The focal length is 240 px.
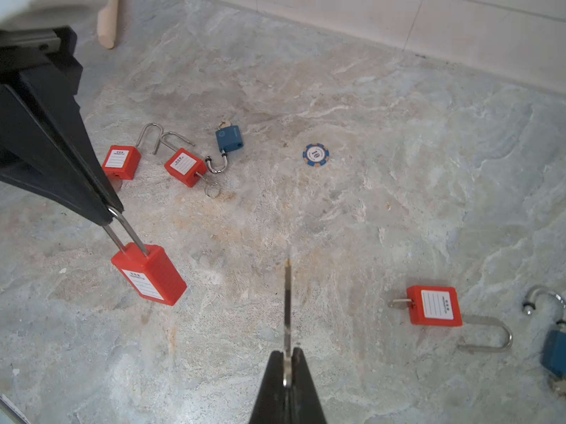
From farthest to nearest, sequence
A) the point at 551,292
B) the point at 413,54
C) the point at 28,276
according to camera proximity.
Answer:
the point at 413,54 → the point at 28,276 → the point at 551,292

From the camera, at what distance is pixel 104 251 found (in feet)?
1.046

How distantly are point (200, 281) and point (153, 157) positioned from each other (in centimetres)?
21.2

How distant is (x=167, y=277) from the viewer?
7.07 inches

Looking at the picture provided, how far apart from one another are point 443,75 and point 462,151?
0.157 metres

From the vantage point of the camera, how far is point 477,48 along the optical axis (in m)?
0.444

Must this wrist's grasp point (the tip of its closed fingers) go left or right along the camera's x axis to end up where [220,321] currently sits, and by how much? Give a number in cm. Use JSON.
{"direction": "left", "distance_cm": 7.2}

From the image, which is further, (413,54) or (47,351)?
(413,54)

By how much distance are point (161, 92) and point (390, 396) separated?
21.65 inches

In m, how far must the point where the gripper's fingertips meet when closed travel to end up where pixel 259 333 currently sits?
0.194

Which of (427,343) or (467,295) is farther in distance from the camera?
(467,295)

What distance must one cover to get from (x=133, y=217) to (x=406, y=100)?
464 millimetres

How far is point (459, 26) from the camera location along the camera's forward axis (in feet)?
1.424

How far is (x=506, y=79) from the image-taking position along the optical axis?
1.416 ft

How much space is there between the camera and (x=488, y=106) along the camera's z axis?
15.86 inches

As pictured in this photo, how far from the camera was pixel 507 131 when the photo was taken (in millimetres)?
380

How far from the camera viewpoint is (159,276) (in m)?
0.174

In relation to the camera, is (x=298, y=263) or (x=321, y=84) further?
(x=321, y=84)

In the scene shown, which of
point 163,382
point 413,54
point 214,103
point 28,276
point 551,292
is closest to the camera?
point 163,382

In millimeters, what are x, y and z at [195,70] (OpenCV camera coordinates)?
(-167, -250, 469)

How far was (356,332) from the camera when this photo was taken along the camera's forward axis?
266 mm

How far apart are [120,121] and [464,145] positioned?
56.2 cm

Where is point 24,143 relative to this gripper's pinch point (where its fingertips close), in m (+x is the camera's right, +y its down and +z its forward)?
(-0.126, -0.089, 0.029)

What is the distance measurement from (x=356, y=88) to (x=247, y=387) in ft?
1.485

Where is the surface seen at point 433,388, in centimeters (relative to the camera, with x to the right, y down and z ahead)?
(15.8, 17.4, 24.1)

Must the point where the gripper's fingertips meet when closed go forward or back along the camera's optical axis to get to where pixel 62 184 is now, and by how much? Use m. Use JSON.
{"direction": "forward", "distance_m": 0.045}

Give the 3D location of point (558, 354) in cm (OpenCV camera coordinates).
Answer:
(28.5, 13.7, 24.0)
